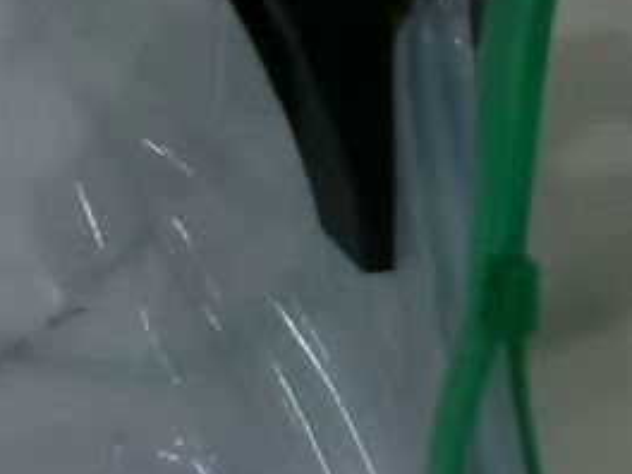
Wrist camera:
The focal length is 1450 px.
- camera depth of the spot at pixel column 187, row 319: 32.2 cm
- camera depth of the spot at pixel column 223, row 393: 31.5 cm
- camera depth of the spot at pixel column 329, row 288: 32.2 cm
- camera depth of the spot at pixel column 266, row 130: 33.8 cm
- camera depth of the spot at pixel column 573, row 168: 33.6 cm
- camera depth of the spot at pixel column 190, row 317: 32.2 cm
